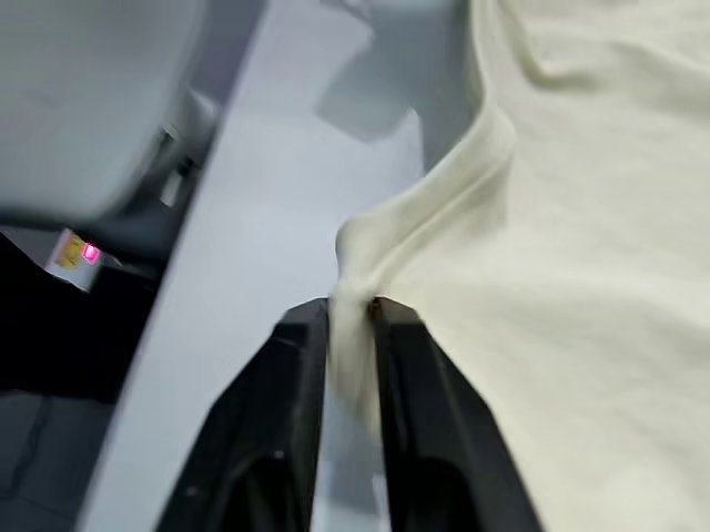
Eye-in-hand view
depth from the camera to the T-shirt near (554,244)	12.8 cm
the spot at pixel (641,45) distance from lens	15.7 cm
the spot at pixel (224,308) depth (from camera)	14.4 cm
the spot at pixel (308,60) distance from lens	17.7 cm
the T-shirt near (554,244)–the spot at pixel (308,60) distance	15.1 cm
